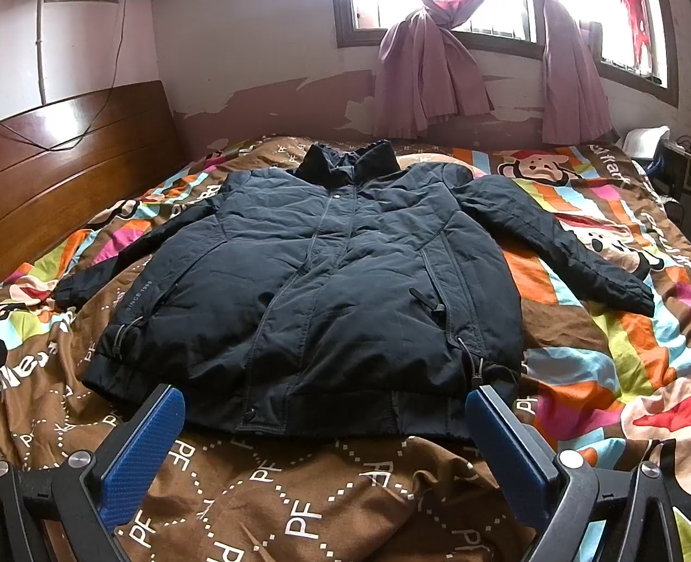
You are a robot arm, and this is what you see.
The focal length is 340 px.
### From where the camera stands, is the surface at x=460, y=410 or the surface at x=225, y=56 closer? Reply in plain English.
The surface at x=460, y=410 is closest.

### Does the surface at x=380, y=403 sit beyond the 50 cm mark from the camera?
No.

### What's the camera's distance to the surface at x=288, y=225? A rough figure will do. Reply in plain English.
Depth: 56 cm.

